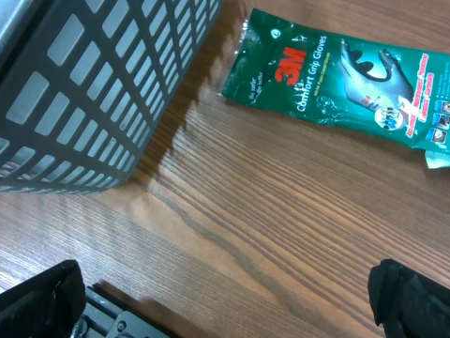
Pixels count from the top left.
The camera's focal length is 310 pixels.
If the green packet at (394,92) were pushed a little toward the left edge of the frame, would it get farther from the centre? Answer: no
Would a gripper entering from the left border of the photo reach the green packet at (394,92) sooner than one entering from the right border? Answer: no
